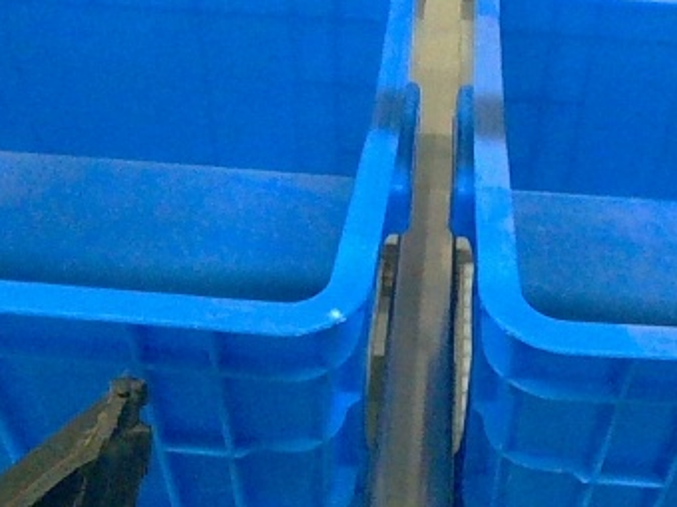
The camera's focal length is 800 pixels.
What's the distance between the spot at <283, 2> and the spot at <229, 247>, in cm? 16.6 cm
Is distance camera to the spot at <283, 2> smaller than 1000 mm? yes
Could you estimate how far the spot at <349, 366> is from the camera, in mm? 298 mm
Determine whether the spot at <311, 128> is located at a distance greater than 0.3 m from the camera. yes
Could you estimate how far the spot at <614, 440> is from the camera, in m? 0.285 m
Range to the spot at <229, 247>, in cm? 54.7 cm
